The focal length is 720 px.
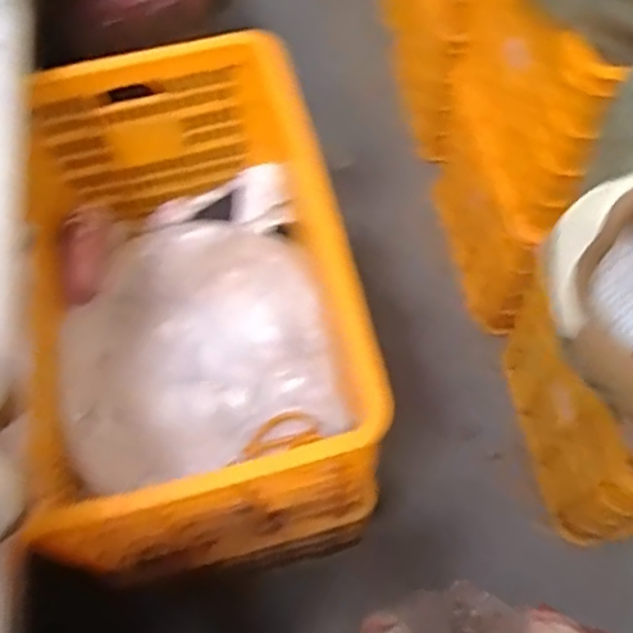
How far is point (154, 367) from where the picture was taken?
1000 millimetres

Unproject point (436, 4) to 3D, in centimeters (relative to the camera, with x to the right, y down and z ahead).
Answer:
(28.0, -73.0, 164.4)

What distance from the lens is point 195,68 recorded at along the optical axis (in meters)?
1.000

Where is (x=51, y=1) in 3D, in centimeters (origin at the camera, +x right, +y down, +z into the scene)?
(-40.6, -48.3, 109.1)

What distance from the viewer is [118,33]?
1.220 m

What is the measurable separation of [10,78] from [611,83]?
0.726m

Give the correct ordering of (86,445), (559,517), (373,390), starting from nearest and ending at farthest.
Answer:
(373,390)
(86,445)
(559,517)

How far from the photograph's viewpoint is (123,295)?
1121 mm

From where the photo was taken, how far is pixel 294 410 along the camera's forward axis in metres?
0.985

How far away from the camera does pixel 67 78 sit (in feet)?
3.173

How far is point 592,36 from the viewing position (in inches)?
33.17

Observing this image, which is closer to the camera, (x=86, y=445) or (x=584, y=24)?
(x=584, y=24)

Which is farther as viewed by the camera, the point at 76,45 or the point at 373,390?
the point at 76,45

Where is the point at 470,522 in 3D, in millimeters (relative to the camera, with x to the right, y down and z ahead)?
(289, 384, 1354)

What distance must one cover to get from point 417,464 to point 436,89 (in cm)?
87.6

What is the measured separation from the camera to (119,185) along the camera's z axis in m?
1.168

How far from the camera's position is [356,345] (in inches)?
31.77

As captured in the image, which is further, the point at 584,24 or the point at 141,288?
the point at 141,288

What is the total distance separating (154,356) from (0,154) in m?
0.331

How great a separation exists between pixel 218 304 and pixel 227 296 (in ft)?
0.056

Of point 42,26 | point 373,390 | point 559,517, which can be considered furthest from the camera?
point 559,517

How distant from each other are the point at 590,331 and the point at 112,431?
31.90 inches

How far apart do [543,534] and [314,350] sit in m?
0.594
